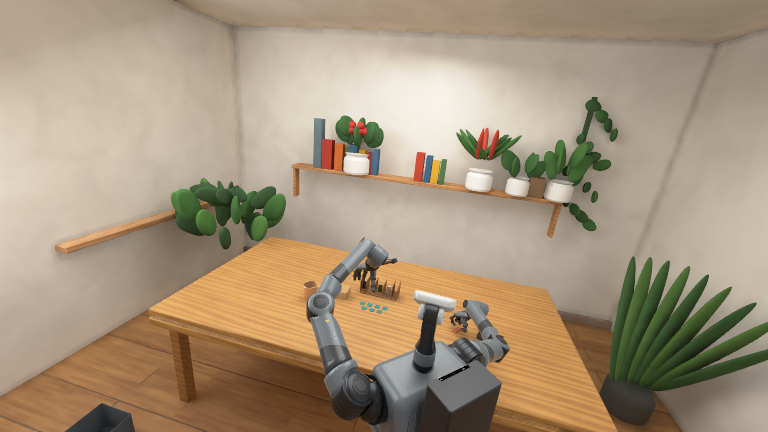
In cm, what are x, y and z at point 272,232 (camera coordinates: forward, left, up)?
(391.7, 143.7, -21.3)

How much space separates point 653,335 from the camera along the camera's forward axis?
209.8 centimetres

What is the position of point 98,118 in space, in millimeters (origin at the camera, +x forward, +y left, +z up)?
(2210, 2076, 709)

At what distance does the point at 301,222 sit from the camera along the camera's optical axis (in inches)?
148.36

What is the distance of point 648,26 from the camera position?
2.177 meters

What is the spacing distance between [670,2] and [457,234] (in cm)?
229.6

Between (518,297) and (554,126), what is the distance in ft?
5.443

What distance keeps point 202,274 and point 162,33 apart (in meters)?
2.367

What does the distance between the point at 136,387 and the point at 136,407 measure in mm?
178

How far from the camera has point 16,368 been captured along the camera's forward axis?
6.520 feet

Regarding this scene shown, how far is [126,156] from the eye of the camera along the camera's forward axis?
96.01 inches

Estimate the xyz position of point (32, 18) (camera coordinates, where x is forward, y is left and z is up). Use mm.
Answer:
(1803, 2085, 1171)

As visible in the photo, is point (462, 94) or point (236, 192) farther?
point (462, 94)

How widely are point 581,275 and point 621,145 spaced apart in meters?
1.315

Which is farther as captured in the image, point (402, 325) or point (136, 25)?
point (136, 25)

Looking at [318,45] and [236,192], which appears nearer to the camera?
[236,192]

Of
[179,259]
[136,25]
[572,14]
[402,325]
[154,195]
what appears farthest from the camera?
[179,259]

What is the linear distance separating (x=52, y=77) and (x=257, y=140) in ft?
5.809

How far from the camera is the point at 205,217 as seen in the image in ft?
8.132

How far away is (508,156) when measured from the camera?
274.7cm

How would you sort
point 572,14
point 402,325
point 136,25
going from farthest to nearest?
point 136,25
point 572,14
point 402,325

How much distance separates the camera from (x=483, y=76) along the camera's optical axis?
283.7 cm

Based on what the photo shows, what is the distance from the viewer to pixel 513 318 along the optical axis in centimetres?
195.2
